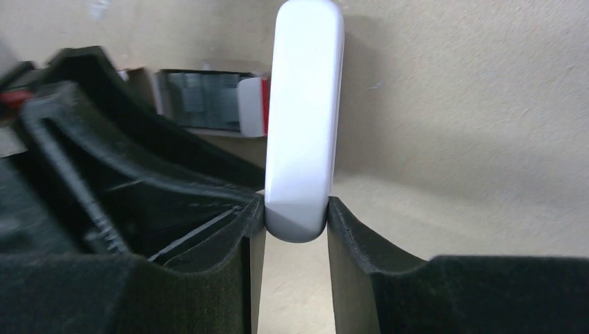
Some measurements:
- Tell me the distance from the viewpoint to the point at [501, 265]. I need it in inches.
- approximately 1.3 inches
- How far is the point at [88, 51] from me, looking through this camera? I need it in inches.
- approximately 5.4 inches
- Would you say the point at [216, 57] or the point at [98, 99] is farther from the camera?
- the point at [216, 57]
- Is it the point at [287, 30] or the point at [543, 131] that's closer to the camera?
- the point at [287, 30]
